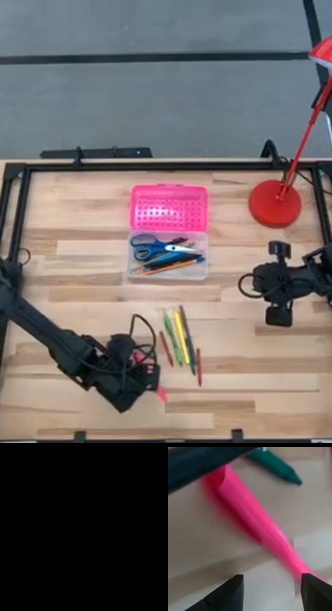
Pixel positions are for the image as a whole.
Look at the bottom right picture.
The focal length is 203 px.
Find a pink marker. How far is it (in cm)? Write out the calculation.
Position in the image: (253, 520)
Edges: (247, 534), (270, 517)
Apparent size = sqrt((270 - 247)^2 + (534 - 517)^2) = 29 px
Actual size: about 1.5 cm
Distance = focal length * actual size / apparent size = 203 * 1.5 / 29 = 10.5 cm
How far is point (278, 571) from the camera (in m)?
0.130
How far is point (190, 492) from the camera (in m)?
0.088
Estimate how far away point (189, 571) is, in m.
0.099
